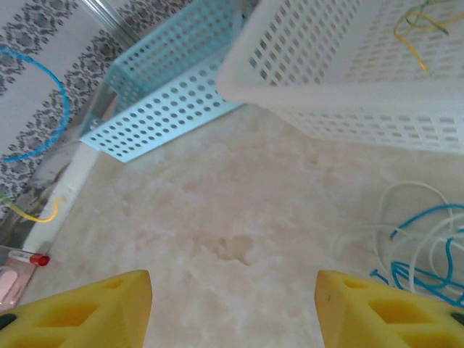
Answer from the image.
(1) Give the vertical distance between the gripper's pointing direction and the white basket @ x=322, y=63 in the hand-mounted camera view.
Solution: up 5 cm
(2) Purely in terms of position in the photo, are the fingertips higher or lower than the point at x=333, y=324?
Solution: higher
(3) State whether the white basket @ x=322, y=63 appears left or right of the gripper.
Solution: right
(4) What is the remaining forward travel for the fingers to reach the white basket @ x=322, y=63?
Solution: 24 cm
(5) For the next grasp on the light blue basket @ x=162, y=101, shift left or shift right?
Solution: left
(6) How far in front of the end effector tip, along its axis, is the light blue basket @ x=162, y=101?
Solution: 30 cm
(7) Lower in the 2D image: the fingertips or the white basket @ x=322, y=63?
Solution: the fingertips
